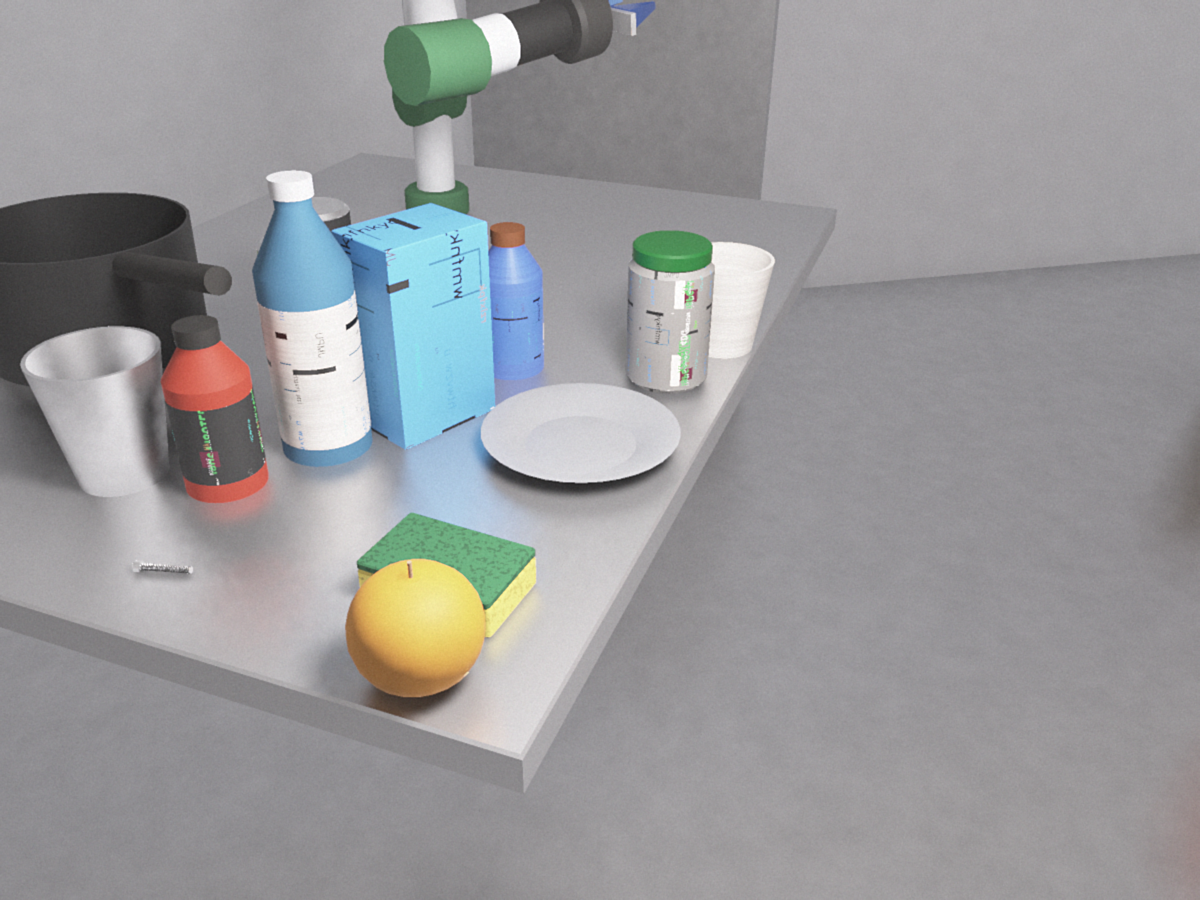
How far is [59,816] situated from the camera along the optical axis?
62.61 inches

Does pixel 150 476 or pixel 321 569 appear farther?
pixel 150 476

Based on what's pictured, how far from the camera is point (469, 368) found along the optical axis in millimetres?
820

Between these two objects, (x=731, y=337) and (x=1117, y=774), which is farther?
(x=1117, y=774)

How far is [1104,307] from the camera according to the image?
11.226ft

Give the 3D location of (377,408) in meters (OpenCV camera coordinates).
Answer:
(-0.178, -0.033, 0.806)

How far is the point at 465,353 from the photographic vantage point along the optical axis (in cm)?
81.1

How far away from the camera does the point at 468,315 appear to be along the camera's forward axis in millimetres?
798

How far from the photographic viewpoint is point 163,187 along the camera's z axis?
2862 millimetres

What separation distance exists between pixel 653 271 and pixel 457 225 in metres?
0.168

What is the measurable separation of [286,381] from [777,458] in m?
1.930

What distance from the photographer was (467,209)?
1.304m

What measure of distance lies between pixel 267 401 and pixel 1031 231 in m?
3.426

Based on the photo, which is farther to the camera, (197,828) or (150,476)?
(197,828)

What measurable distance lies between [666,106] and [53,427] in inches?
81.87

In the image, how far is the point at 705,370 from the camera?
35.21 inches

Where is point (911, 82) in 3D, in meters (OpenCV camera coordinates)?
(1.003, -1.184, 3.255)
